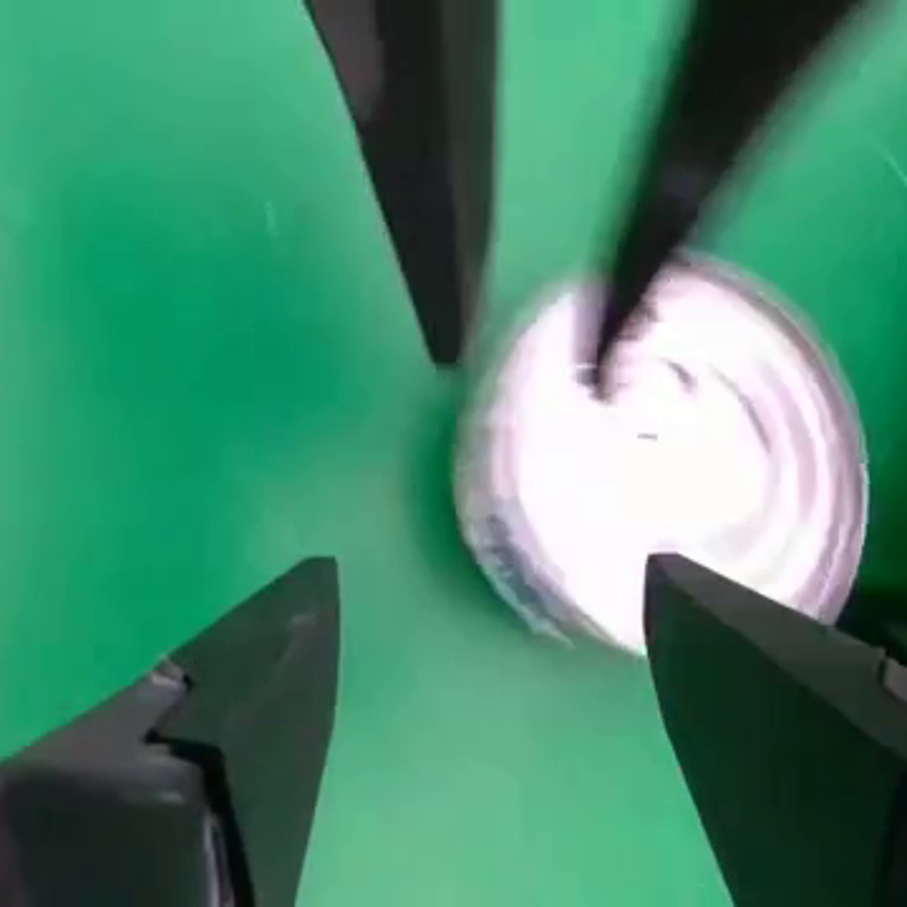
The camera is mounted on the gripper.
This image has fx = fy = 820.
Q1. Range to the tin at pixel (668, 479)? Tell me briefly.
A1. The depth is 0.165 m.

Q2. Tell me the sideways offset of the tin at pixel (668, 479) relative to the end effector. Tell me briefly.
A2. For the tin at pixel (668, 479): 0.040 m right.

